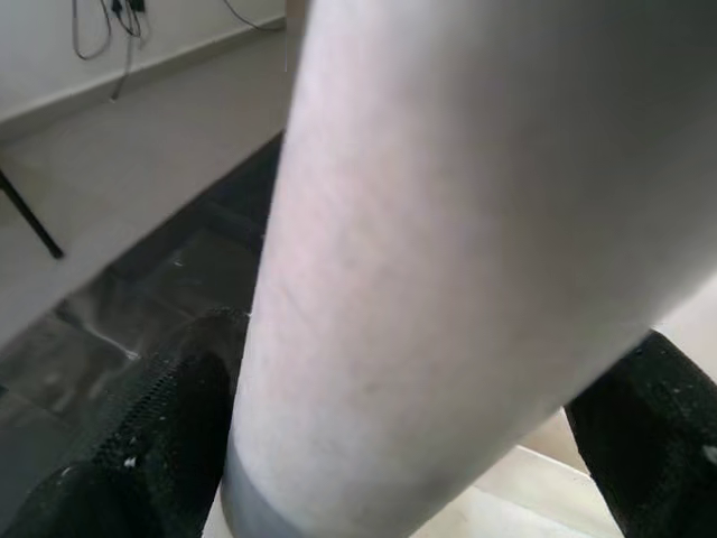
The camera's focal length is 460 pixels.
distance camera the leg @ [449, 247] 50 mm
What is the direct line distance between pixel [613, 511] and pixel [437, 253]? 58 mm
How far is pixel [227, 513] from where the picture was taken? 77 mm
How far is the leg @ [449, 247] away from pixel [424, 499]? 36 mm
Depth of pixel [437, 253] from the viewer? 50 mm
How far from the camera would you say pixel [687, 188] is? 46 mm
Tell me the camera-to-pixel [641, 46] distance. 38 mm
